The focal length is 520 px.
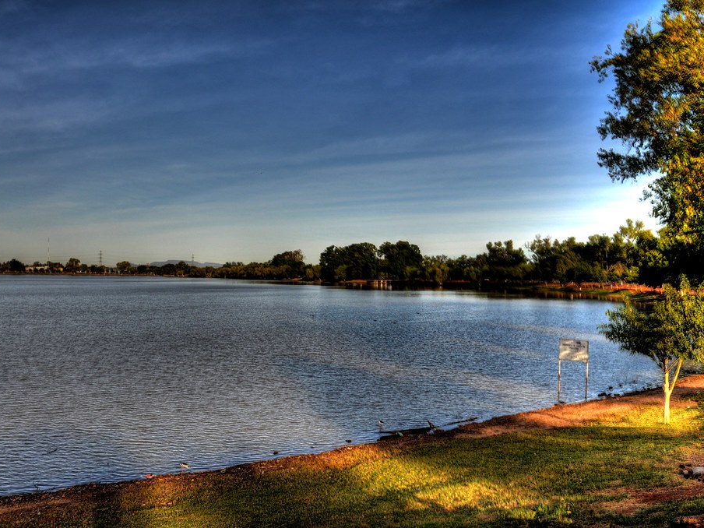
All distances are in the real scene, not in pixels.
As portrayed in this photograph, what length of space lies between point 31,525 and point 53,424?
12583mm

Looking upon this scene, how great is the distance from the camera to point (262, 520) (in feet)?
42.4

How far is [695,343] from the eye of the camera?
20.0 m

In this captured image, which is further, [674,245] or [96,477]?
[674,245]

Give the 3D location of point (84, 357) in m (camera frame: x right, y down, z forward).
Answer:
(-23.74, 8.26, 45.11)

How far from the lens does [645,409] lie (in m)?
23.5

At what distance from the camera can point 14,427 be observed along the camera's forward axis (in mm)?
23504

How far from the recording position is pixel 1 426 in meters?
23.6

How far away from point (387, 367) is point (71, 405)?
2217 centimetres

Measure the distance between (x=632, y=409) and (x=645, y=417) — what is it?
2.25 meters

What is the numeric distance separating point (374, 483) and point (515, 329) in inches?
2320

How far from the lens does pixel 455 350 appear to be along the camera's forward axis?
4984 centimetres

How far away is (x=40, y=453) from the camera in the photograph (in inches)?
780

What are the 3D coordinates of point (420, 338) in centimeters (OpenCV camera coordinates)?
(785, 861, 5997)

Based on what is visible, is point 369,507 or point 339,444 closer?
point 369,507

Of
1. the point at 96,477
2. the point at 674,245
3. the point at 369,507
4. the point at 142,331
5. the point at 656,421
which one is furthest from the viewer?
the point at 142,331

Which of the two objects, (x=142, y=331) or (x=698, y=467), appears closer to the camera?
(x=698, y=467)

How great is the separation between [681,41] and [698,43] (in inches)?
86.5

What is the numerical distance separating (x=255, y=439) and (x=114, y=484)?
6.50 metres

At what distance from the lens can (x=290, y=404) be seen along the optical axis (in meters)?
28.3

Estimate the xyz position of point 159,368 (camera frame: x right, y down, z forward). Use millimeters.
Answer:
(-15001, 8145, 39703)

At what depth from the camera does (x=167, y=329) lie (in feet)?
227

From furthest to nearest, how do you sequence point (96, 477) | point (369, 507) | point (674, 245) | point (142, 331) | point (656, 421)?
point (142, 331), point (674, 245), point (656, 421), point (96, 477), point (369, 507)
